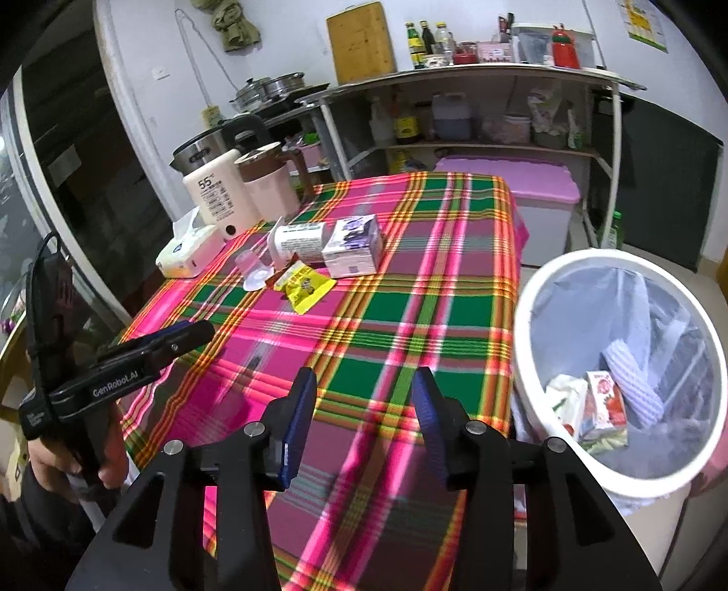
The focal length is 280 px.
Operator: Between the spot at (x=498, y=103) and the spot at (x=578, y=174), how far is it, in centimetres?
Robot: 46.3
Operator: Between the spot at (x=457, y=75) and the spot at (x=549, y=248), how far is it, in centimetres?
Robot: 68.7
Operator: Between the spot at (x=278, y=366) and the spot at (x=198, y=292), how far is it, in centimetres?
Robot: 24.1
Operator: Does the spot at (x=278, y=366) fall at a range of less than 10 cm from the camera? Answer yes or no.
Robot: No.
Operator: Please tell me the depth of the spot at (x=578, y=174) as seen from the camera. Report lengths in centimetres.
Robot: 84.6
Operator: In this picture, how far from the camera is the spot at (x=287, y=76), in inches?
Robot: 35.5
